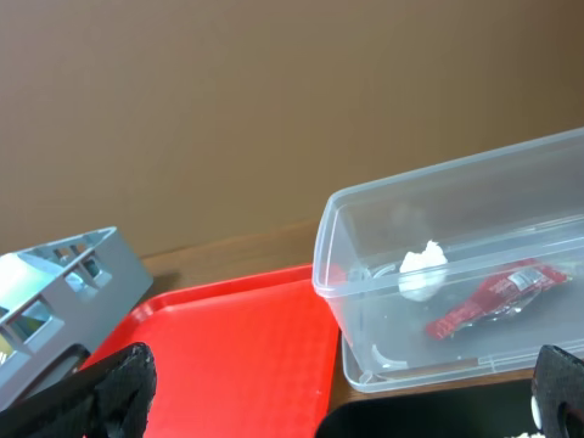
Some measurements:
**Distance from the jaw tips to the red tray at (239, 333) along the approach axis? Round it.**
~26 centimetres

**Give me the side offset to the red wrapper, measured from the fingertips. Round it.**
right 11 centimetres

**Give the horizontal offset in the image from the fingertips to the red tray. Round it.**
left 12 centimetres

**From where this photo was taken, how far away is the red wrapper? Round it.**
~33 centimetres

